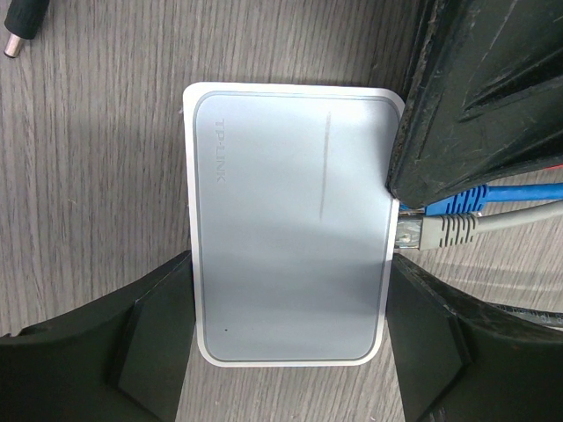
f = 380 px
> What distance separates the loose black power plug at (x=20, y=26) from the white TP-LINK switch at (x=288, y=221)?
0.101m.
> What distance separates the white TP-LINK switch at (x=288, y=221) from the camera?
0.125m.
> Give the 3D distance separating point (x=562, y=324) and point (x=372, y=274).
0.100m.
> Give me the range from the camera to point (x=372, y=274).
0.132m.
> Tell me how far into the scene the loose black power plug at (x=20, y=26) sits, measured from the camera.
0.117m.
